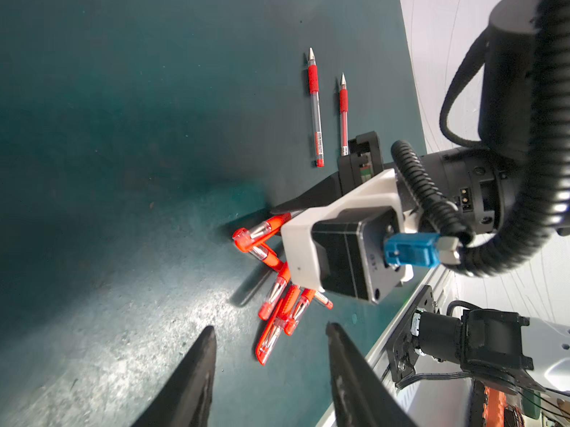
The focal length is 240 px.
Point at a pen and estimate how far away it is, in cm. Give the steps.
Position in the image: (312, 61)
Opposite edges: (310, 48), (320, 167)
Apparent size = √((320 - 310)² + (167 - 48)²) = 119 px
Real size ≈ 13.5 cm
Distance from the camera = focal length × real size / apparent size = 240 × 13.5 / 119 = 27.2 cm
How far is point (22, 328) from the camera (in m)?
0.120
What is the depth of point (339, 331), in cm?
8.9
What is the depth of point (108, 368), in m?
0.141
